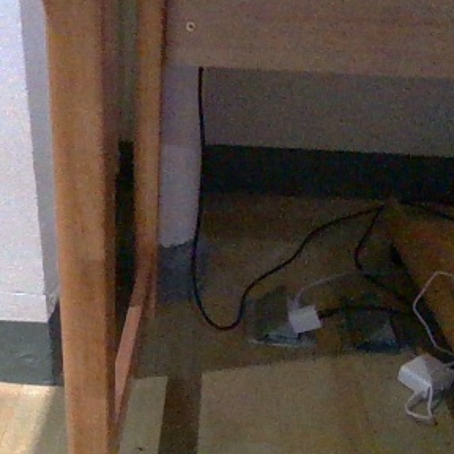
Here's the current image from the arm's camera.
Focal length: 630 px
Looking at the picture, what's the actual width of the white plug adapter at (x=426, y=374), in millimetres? 67 millimetres
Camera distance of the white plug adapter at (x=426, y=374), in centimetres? 92.4 centimetres
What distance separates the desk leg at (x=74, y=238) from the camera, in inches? 17.2 inches
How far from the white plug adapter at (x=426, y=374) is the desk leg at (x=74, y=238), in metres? 0.682 metres
